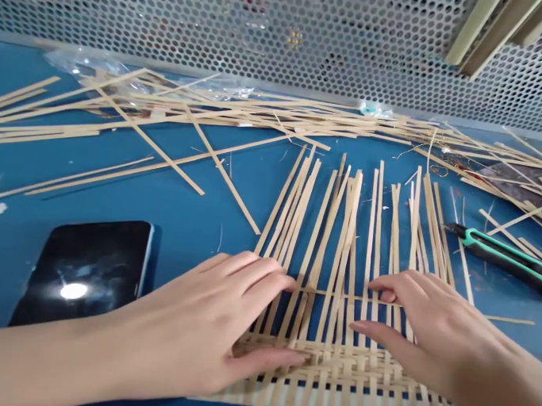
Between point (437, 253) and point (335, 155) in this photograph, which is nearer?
point (437, 253)

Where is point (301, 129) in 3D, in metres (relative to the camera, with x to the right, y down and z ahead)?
(0.049, -0.139, 0.377)

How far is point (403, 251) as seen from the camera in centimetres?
23.6

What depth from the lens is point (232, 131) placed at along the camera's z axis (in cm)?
37.3

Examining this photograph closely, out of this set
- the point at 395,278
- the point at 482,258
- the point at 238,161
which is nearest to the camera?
the point at 395,278

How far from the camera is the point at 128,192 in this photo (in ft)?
0.95

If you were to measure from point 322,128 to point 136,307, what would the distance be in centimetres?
35.8

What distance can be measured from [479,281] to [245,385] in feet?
0.81

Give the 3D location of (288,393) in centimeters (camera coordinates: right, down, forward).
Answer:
(1.1, 17.3, 15.3)

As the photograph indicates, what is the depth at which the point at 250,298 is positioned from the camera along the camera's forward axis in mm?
157

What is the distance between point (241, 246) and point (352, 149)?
24.4 centimetres

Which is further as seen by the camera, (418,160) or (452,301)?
(418,160)

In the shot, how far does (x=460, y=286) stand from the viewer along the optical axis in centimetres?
20.4

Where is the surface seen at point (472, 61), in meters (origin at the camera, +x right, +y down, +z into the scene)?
(0.281, -0.263, 0.332)

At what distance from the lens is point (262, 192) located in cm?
29.4

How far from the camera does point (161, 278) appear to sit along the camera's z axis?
224 mm

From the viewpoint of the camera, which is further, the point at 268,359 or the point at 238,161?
the point at 238,161

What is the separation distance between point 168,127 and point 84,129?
9.0 cm

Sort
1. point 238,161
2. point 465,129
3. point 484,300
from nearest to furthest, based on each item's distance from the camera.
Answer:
point 484,300 → point 238,161 → point 465,129

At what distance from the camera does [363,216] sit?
0.874ft

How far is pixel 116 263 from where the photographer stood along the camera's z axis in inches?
8.86

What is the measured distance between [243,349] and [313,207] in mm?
184

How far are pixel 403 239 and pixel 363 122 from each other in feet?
0.89
